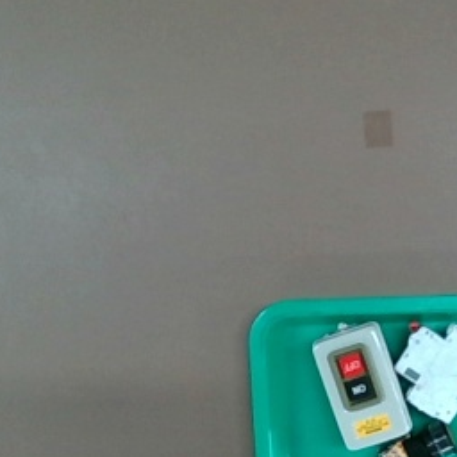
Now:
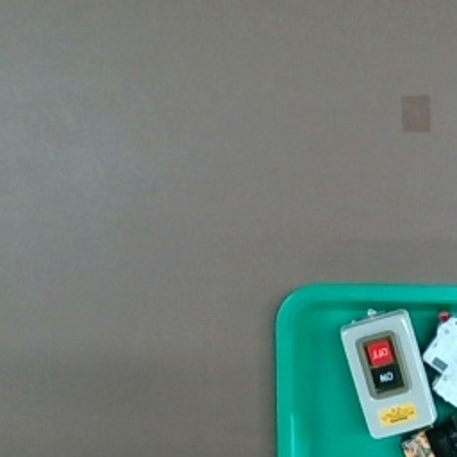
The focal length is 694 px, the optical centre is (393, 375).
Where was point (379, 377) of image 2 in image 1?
[352, 389]
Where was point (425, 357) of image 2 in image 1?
[398, 368]
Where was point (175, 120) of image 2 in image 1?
[143, 146]
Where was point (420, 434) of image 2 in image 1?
[397, 444]
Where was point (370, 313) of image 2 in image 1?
[341, 326]
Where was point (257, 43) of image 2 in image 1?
[219, 68]
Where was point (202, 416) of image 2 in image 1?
[182, 436]
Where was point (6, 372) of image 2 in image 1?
out of view
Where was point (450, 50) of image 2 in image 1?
[408, 66]
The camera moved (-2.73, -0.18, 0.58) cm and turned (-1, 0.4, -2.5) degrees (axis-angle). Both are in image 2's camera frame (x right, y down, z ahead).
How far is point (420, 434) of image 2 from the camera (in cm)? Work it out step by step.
Same point in image 1: (397, 444)
Lens distortion: small
Corrected for the turn = (397, 444) rotated by (1, -0.4, 2.5) degrees = (389, 432)
Disparity in x = 389 - 420 = -31 px
Pixels from centre = 389 - 393 = -4 px
Depth = (focal length * move right - pixels from centre * move ahead) / disparity = (694 * (-2.73) - (-4) * 0.58) / (-31) = (-1894.62 - (-2.32)) / (-31) = -1892.3 / (-31) = 61.0 cm
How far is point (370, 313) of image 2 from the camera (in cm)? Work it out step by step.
Same point in image 1: (341, 326)
Lens distortion: small
Corrected for the turn = (341, 326) rotated by (1, -0.4, 2.5) degrees = (339, 311)
Disparity in x = 339 - 370 = -31 px
Pixels from centre = 339 - 393 = -54 px
Depth = (focal length * move right - pixels from centre * move ahead) / disparity = (694 * (-2.73) - (-54) * 0.58) / (-31) = (-1894.62 - (-31.32)) / (-31) = -1863.3 / (-31) = 60.1 cm
